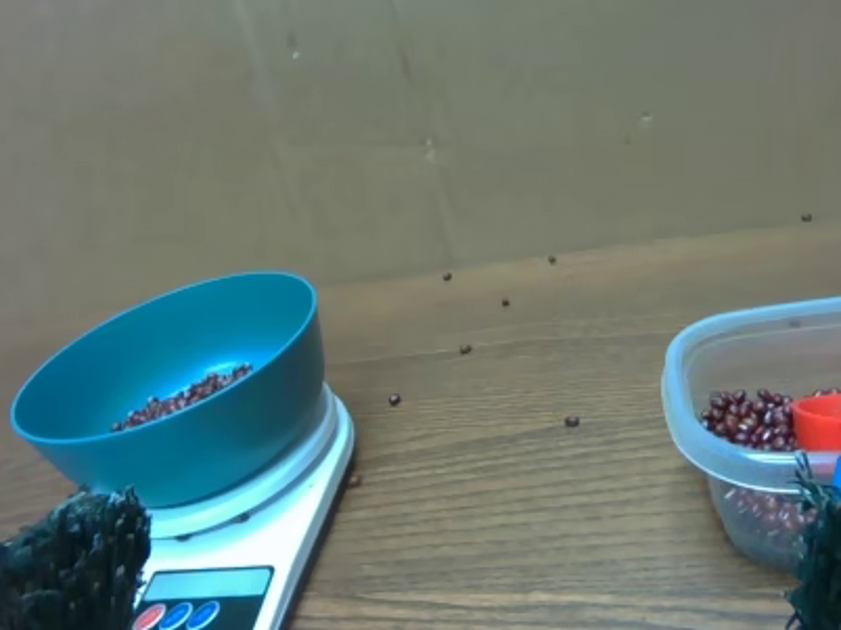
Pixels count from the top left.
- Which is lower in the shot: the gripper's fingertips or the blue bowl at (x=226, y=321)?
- The gripper's fingertips.
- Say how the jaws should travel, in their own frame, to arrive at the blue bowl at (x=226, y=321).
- Left by 0.172 metres / down by 0.140 metres / forward by 0.330 metres.
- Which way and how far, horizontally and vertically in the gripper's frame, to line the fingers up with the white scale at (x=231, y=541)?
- Left by 0.126 metres / down by 0.188 metres.
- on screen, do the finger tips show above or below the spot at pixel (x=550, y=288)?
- Below.
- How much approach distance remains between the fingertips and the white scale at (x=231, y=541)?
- 0.183 metres.
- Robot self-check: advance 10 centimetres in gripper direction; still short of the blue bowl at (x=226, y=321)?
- Yes.
